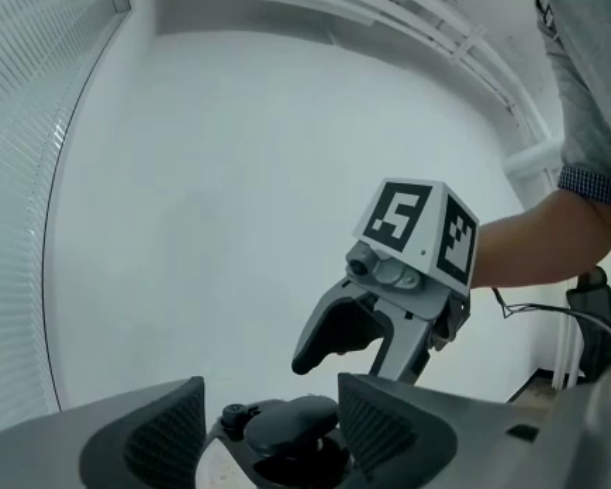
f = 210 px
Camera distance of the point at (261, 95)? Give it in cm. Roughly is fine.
86 cm

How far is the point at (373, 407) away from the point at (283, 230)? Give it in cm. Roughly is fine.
69 cm

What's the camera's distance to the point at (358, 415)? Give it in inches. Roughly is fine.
3 in

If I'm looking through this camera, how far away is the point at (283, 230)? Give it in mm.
741 mm

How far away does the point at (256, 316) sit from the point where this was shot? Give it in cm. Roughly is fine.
64 cm

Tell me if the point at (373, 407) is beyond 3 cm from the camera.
yep

